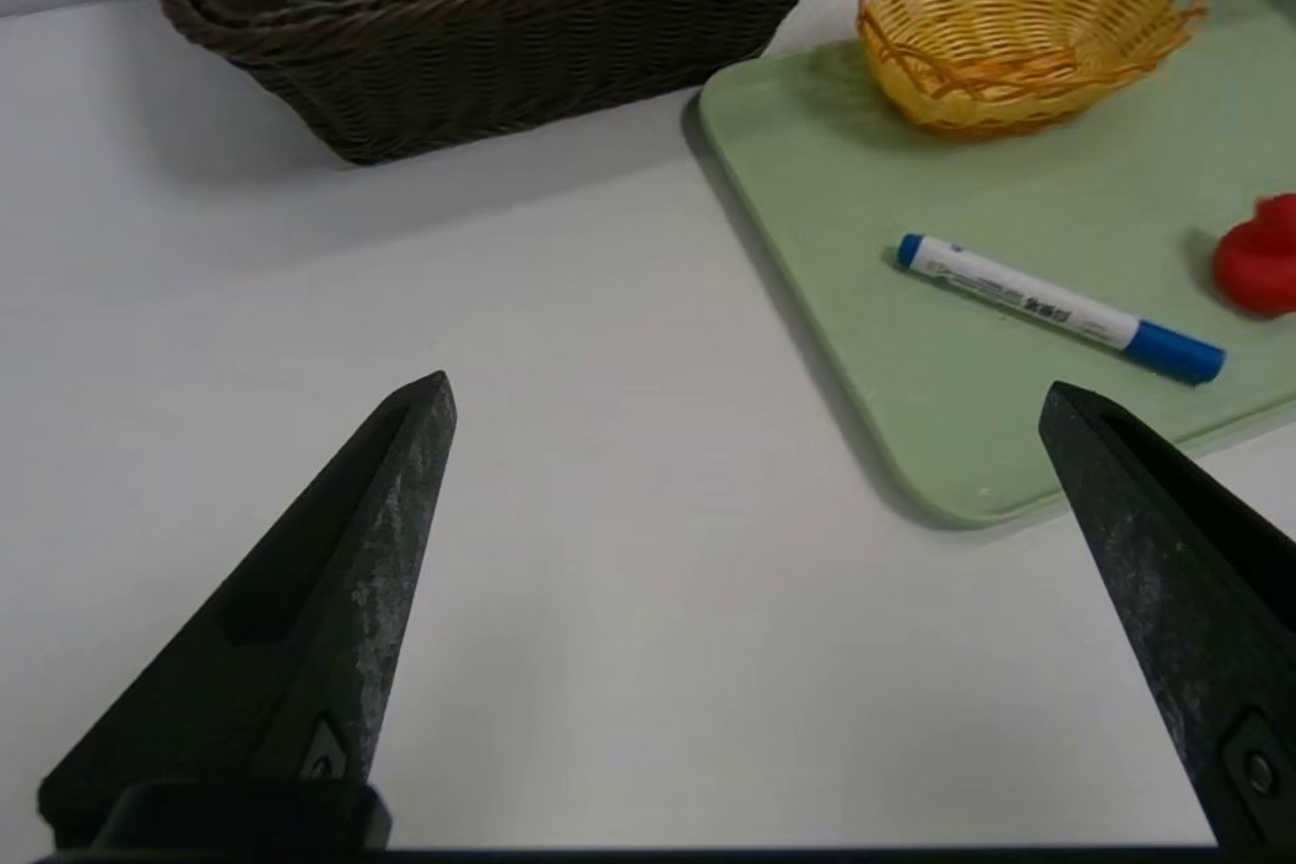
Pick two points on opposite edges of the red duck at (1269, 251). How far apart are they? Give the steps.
Real size ≈ 5.2 cm
Endpoints: (1266, 198), (1274, 316)
Size in the image = √((1274 − 1266)² + (316 − 198)²) = 118 px
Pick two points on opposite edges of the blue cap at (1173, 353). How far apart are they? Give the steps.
Real size ≈ 3.7 cm
Endpoints: (1133, 338), (1219, 371)
Size in the image = √((1219 − 1133)² + (371 − 338)²) = 92 px
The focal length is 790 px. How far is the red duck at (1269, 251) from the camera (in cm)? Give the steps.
Distance = focal length × real size / size in the image = 790 × 5.2 / 118 = 34.8 cm
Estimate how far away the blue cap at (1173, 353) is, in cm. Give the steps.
Distance = focal length × real size / size in the image = 790 × 3.7 / 92 = 31.8 cm
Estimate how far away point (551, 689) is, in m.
0.27
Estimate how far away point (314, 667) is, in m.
0.07
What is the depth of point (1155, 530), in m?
0.09
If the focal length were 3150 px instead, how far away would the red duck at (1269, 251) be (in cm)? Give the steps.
Distance = focal length × real size / size in the image = 3150 × 5.2 / 118 = 138.8 cm
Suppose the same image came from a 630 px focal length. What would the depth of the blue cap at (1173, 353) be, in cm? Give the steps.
Distance = focal length × real size / size in the image = 630 × 3.7 / 92 = 25.3 cm
